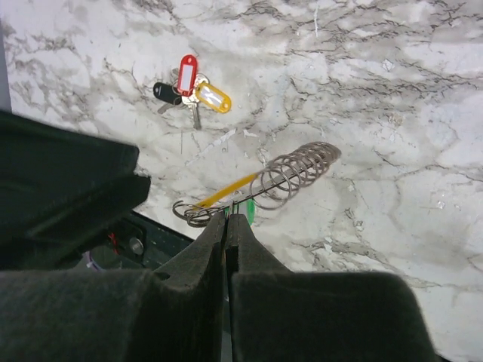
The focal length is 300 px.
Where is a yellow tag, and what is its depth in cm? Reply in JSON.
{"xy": [208, 94], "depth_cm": 35.3}
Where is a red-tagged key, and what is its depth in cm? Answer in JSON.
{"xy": [189, 67], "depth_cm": 35.5}
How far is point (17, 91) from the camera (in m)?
0.528
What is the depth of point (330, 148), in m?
0.311
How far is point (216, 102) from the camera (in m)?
0.352
